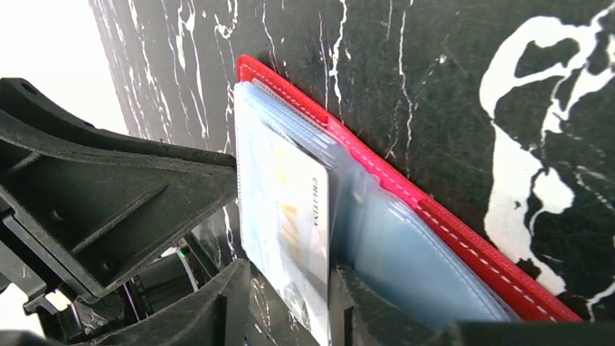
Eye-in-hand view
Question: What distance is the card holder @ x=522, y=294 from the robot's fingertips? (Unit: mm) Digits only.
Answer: 84

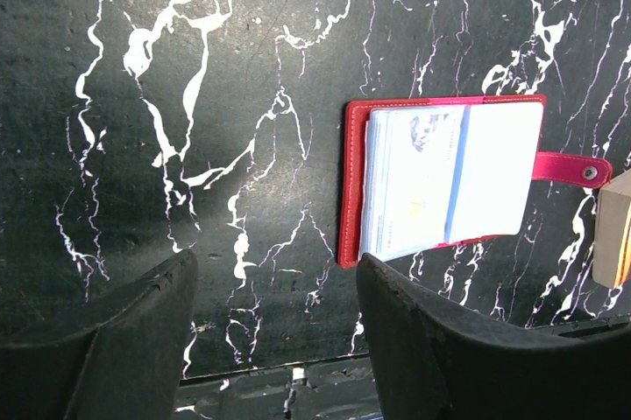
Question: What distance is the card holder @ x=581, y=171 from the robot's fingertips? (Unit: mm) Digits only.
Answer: 248

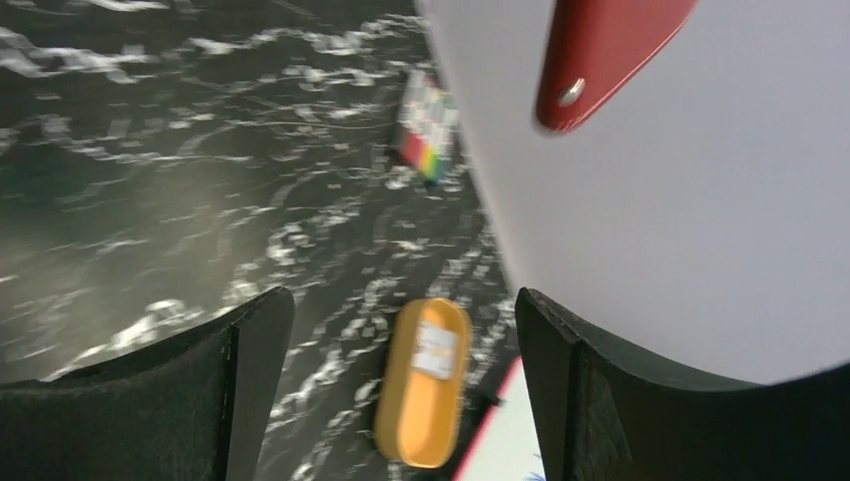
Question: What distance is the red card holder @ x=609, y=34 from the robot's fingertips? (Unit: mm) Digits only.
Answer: 99

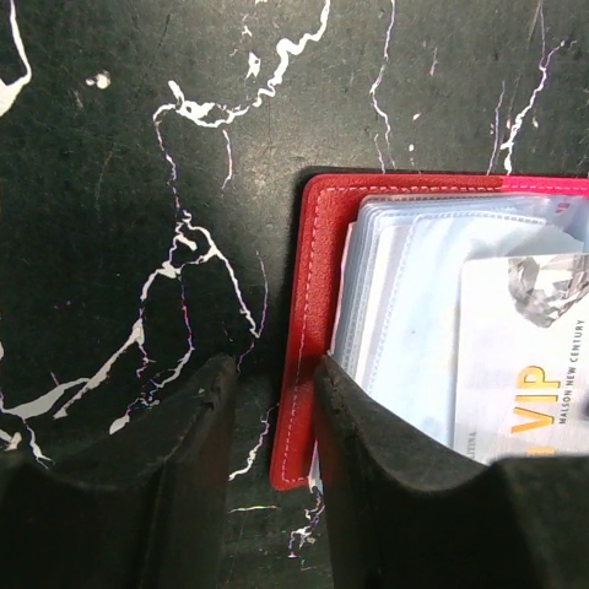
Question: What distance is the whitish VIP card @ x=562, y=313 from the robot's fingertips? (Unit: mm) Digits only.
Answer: 81

